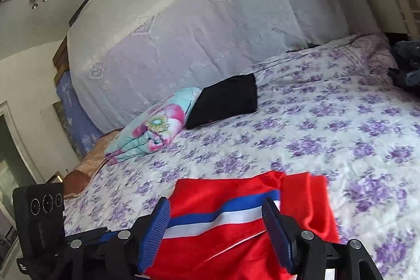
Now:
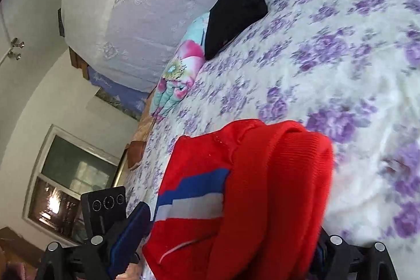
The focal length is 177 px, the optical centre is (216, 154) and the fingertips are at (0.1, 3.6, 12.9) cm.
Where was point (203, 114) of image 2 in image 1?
[190, 170]
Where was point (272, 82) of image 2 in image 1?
[273, 159]
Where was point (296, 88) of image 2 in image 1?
[292, 164]
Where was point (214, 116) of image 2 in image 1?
[208, 174]
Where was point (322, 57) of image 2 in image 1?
[307, 151]
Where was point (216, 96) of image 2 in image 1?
[206, 159]
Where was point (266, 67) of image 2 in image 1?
[265, 149]
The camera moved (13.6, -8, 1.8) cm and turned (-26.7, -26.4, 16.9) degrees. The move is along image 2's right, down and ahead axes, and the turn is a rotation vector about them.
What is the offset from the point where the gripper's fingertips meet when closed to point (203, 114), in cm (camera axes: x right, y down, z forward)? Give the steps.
Same point in image 1: (190, 170)
Lens distortion: small
With the camera's turn undone = (190, 170) rotated by (26.7, 26.4, -16.9) degrees = (268, 77)
Shift in x = 268 − 203 = 65 px
Pixels from centre = 268 − 216 = 52 px
Depth = (focal length × move right − pixels from centre × move ahead) ÷ shift = (177 × 13.6 − 52 × 1.8) ÷ 65 = (2407.2 − 93.6) ÷ 65 = 2313.6 ÷ 65 = 35.6 cm
Right of the camera ≈ -2.7 cm
Down from the camera ≈ -8.4 cm
Offset = (right, down, depth) − fingertips = (-2.7, -8.4, 35.6) − (0.1, 3.6, 12.9) = (-2.8, -12.0, 22.7) cm
If I closed now, would that point be between the fingertips? no
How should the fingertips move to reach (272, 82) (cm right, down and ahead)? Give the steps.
Same point in image 1: (273, 159)
Lens distortion: large, but it mostly cancels out here
With the camera's turn undone = (273, 159) rotated by (26.7, 26.4, -16.9) degrees = (392, 11)
Shift in x = 392 − 272 = 120 px
Pixels from centre = 392 − 216 = 176 px
Depth = (focal length × move right − pixels from centre × move ahead) ÷ shift = (177 × 13.6 − 176 × 1.8) ÷ 120 = (2407.2 − 316.8) ÷ 120 = 2090.4 ÷ 120 = 17.4 cm
Right of the camera ≈ 6.1 cm
Down from the camera ≈ -7.9 cm
Offset = (right, down, depth) − fingertips = (6.1, -7.9, 17.4) − (0.1, 3.6, 12.9) = (6.0, -11.5, 4.5) cm
If I closed now, would that point be between the fingertips? no
